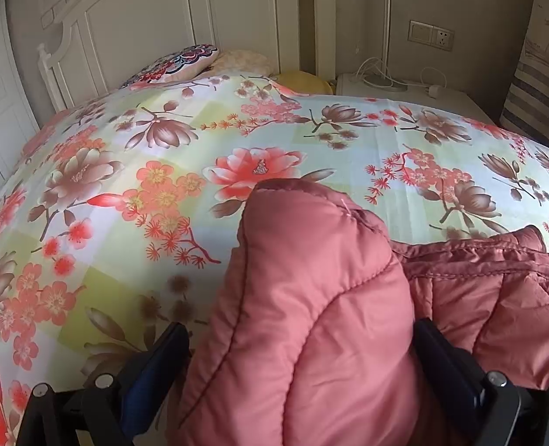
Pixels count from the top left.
Work out whether the point at (230, 234) or the point at (118, 316) is the more distant one.
Answer:
point at (230, 234)
Next: the point at (110, 272) or the point at (373, 364), which is closer to the camera?
Answer:
point at (373, 364)
i need the depth for the point at (338, 74)
Answer in centimeters. Number only.
Answer:
87.8
Tell me the distance from the camera to the point at (143, 329). Answer in centimeters. Number only.
Answer:
13.8
How far away does the point at (205, 400) sit from the point where this was shot? Answer in centimeters. Number only.
Answer:
6.4
